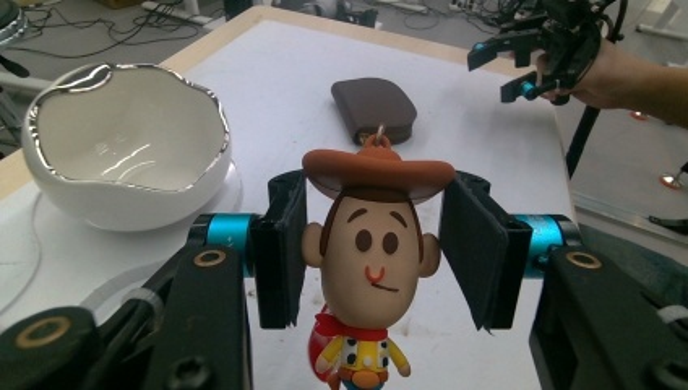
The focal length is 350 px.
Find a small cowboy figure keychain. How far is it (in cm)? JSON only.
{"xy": [370, 251], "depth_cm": 8.3}
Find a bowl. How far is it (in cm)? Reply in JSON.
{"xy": [125, 132], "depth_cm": 30.2}
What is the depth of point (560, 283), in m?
0.066
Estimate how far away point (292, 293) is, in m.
0.084
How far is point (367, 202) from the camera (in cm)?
8.8
